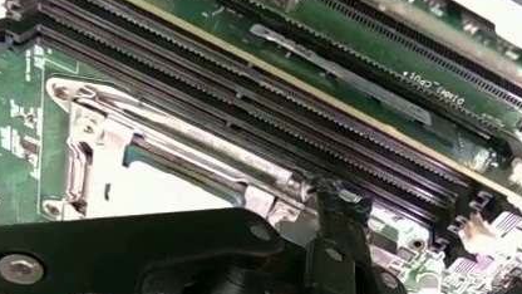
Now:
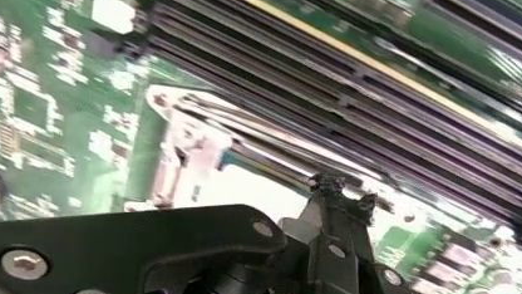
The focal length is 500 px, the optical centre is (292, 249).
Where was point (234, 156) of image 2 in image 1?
[139, 152]
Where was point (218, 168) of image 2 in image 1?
[125, 165]
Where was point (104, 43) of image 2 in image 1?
out of view
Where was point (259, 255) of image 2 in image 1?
on the gripper
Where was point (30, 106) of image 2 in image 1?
out of view
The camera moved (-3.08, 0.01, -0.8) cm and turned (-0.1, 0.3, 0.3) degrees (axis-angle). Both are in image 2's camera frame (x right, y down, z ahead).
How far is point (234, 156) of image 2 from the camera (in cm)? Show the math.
Match in image 1: (139, 152)
Lens distortion: small
Corrected for the turn = (139, 152) rotated by (0.1, -0.3, -0.3) degrees = (136, 152)
Disparity in x = 136 - 234 = -98 px
Pixels from centre = 136 - 292 = -156 px
Depth = (focal length * move right - pixels from centre * move ahead) / disparity = (500 * (-3.08) - (-156) * (-0.8)) / (-98) = (-1540 - 124.8) / (-98) = -1664.8 / (-98) = 17.0 cm
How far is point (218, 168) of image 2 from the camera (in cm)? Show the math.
Match in image 1: (125, 165)
Lens distortion: small
Corrected for the turn = (125, 165) rotated by (0.1, -0.3, -0.3) degrees = (122, 165)
Disparity in x = 122 - 218 = -96 px
Pixels from centre = 122 - 292 = -170 px
Depth = (focal length * move right - pixels from centre * move ahead) / disparity = (500 * (-3.08) - (-170) * (-0.8)) / (-96) = (-1540 - 136) / (-96) = -1676 / (-96) = 17.5 cm
